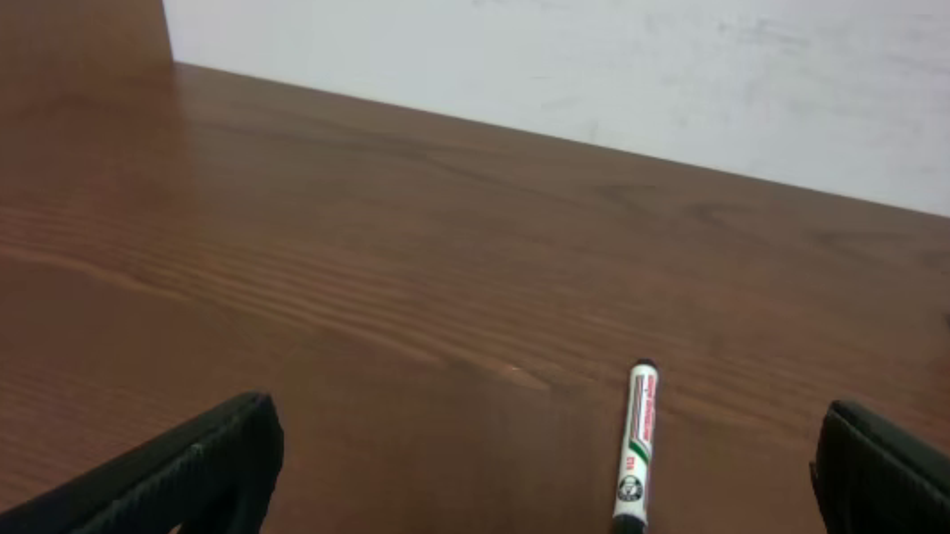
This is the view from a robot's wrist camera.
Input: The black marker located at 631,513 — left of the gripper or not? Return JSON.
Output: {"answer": false}
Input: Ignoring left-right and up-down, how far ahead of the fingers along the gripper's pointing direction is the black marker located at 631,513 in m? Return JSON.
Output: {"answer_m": 0.099}
